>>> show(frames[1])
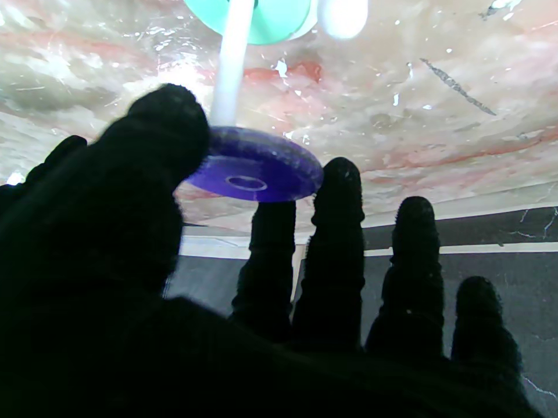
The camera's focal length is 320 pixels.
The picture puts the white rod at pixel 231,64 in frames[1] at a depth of 12.7 centimetres.
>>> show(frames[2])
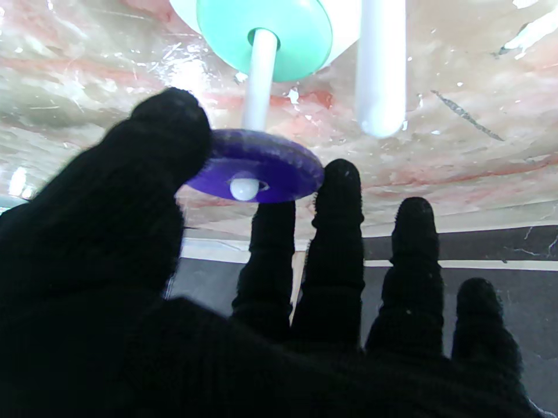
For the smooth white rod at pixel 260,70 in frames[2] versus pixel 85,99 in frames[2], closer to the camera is the smooth white rod at pixel 260,70 in frames[2].
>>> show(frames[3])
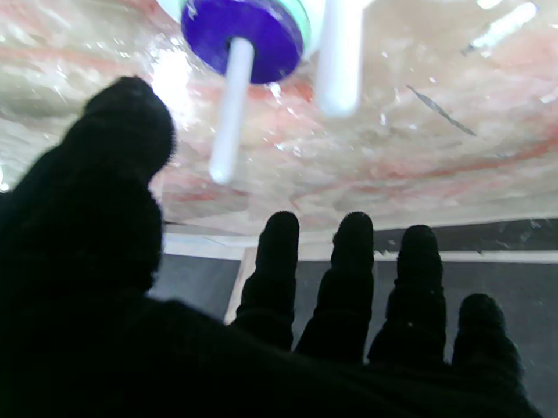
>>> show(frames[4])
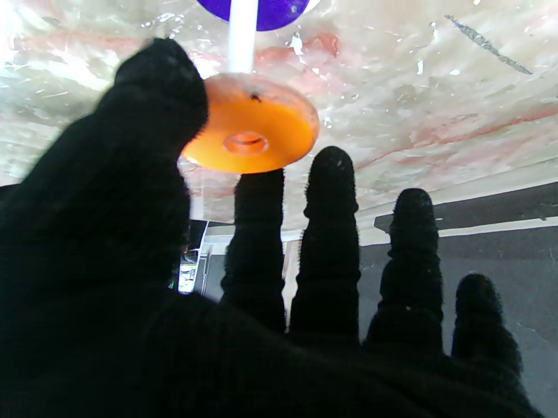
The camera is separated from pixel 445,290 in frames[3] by 45.8 centimetres.
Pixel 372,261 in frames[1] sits 59.8 centimetres from the camera.
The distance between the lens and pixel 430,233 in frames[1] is 13.5 centimetres.
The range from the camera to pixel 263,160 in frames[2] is 10.6 centimetres.
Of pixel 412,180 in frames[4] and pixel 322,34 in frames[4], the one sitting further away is pixel 412,180 in frames[4].
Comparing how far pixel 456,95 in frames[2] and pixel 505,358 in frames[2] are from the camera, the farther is pixel 456,95 in frames[2].
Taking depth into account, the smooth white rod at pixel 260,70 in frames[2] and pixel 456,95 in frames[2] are 16.0 centimetres apart.
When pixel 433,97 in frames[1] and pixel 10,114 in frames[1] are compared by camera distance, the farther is pixel 10,114 in frames[1].
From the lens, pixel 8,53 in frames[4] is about 24.2 centimetres away.
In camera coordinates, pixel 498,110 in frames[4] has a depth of 29.0 centimetres.
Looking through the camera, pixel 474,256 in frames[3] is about 44.7 centimetres away.
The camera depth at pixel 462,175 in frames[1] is 40.1 centimetres.
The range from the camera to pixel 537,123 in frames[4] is 31.2 centimetres.
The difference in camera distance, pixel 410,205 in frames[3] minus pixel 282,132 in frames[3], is 21.0 centimetres.
